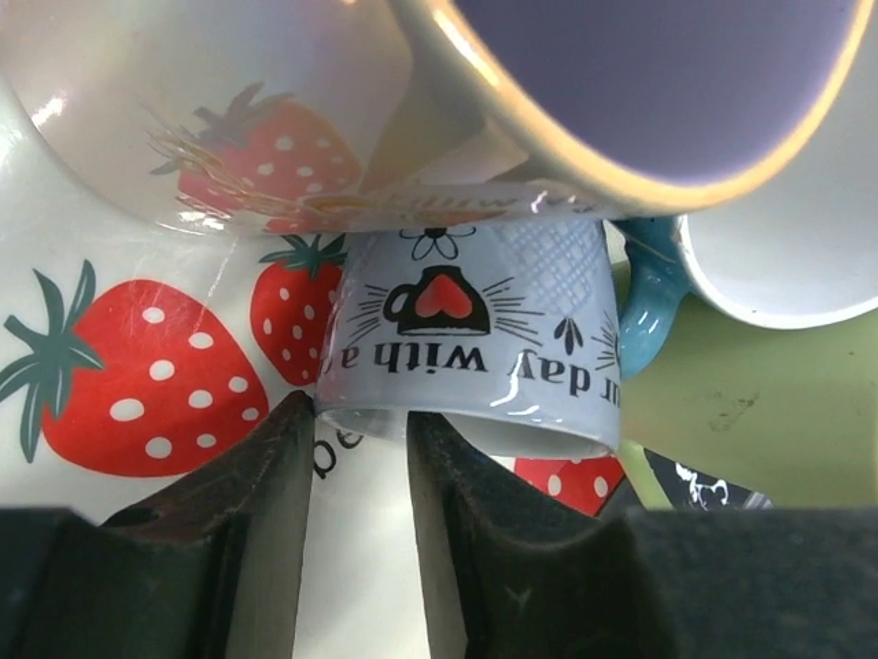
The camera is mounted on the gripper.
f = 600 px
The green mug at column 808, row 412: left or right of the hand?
right

